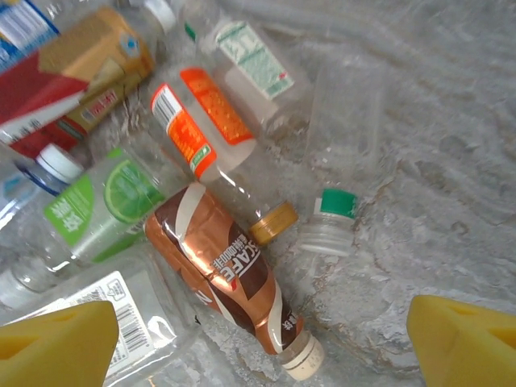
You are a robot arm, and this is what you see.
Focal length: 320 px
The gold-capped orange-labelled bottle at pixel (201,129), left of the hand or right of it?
Left.

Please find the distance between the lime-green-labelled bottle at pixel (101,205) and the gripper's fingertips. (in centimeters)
18 cm.

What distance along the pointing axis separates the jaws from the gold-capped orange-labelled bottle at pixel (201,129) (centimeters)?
17 cm.

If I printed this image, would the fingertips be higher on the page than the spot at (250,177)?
No.

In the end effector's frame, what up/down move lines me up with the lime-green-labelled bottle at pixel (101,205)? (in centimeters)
Down 3 cm.

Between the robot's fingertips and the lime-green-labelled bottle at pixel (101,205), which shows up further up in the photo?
The lime-green-labelled bottle at pixel (101,205).

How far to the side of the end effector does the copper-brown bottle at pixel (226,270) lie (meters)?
Left 0.02 m.

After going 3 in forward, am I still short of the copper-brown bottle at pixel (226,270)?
Yes.

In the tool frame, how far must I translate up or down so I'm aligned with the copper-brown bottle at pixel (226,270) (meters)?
Down 0.07 m.

